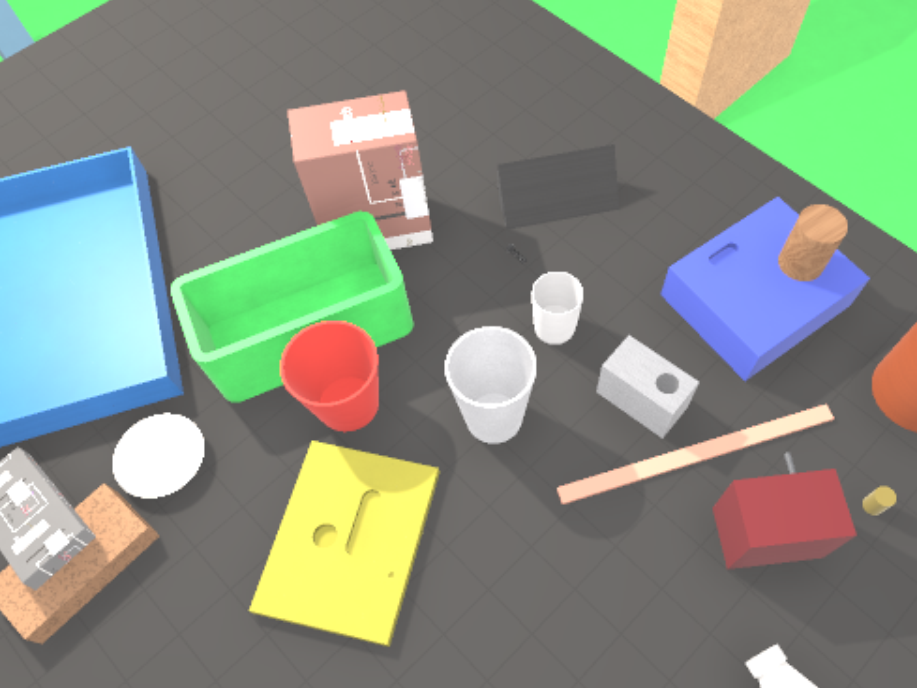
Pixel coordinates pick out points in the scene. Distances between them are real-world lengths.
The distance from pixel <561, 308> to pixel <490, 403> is 5 inches.
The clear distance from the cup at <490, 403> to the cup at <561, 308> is 2 inches.
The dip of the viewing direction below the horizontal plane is 60°.
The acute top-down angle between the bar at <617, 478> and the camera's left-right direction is 16°.
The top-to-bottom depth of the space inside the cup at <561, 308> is 2 inches.
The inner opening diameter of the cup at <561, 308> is 2 inches.
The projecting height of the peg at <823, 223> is 2 inches.
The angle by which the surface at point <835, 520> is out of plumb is 90°.
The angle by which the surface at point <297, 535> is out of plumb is 90°.
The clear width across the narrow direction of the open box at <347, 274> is 3 inches.
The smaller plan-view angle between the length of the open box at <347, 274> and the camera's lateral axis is 23°.
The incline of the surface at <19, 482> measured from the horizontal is 15°.
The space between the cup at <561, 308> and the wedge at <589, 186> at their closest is 4 inches.
